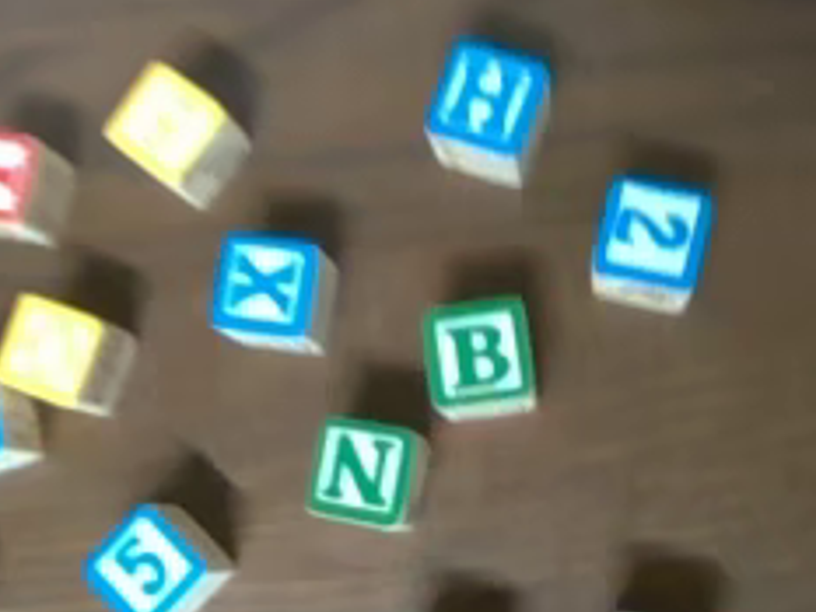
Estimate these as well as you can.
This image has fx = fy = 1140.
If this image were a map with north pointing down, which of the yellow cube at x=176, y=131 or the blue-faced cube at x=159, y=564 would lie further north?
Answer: the blue-faced cube
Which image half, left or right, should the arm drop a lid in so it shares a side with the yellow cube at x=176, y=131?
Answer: left
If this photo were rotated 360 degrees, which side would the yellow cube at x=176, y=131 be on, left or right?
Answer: left
